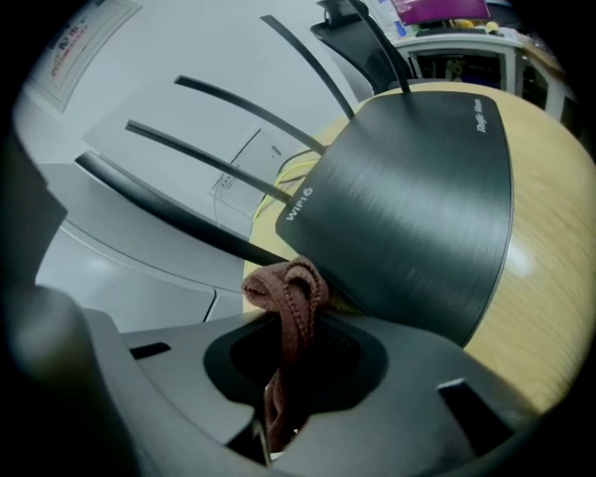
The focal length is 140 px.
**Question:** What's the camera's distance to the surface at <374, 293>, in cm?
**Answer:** The camera is 6.9 cm from the surface at <374, 293>.

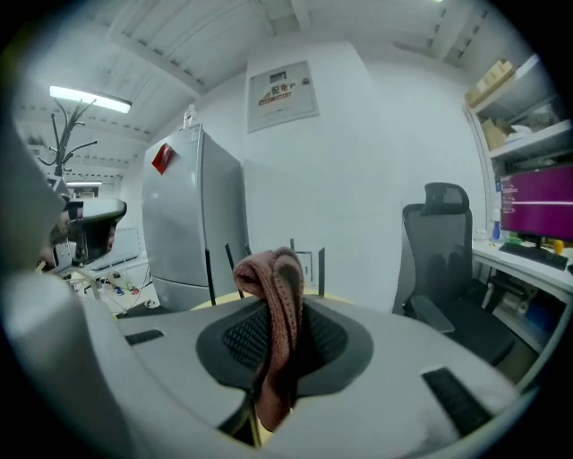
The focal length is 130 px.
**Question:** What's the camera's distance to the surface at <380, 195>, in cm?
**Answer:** The camera is 60.6 cm from the surface at <380, 195>.

